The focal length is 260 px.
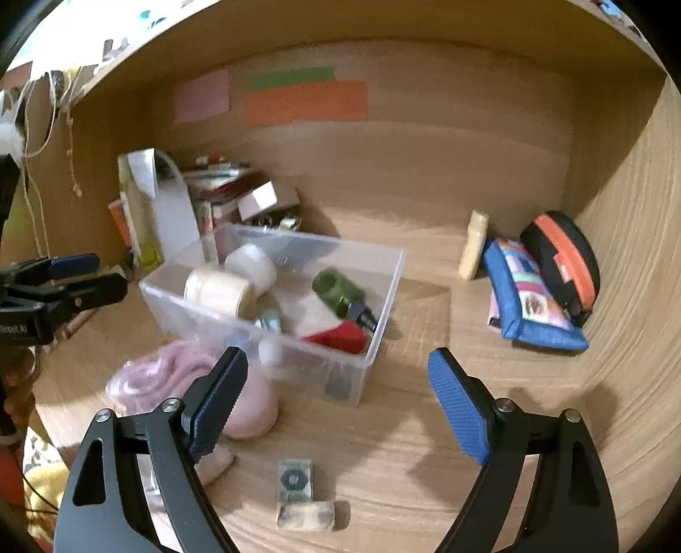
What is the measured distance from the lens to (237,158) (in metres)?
0.39

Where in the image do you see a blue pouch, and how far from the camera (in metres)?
[531, 298], 0.211 metres

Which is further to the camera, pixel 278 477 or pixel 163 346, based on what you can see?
pixel 163 346

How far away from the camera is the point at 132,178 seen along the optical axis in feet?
0.98

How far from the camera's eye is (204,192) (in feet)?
1.05

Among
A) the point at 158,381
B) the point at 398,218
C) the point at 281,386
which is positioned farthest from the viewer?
the point at 398,218

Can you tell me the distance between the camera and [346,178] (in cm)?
36.9

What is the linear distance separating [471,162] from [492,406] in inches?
13.10

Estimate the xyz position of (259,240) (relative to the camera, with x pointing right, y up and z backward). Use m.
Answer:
(-0.102, 0.055, -0.333)

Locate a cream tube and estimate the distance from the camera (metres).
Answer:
(472, 245), 0.310 metres

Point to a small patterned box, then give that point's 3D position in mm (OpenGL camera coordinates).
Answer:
(296, 480), at (-27, -135, -138)

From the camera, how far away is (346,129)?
1.069ft

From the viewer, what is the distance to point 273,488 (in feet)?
0.46

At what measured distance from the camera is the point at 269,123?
0.34m

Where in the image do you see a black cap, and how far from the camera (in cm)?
(362, 315), 25.4 cm

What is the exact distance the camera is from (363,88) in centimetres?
28.5

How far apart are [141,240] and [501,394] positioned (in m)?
0.55

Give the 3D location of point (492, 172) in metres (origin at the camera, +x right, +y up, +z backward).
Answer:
(0.213, 0.150, -0.287)

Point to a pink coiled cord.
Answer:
(170, 369)

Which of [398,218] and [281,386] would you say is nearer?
[281,386]

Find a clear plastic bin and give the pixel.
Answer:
(374, 289)

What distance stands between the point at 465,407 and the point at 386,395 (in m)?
0.15

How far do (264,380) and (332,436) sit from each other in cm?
7.0
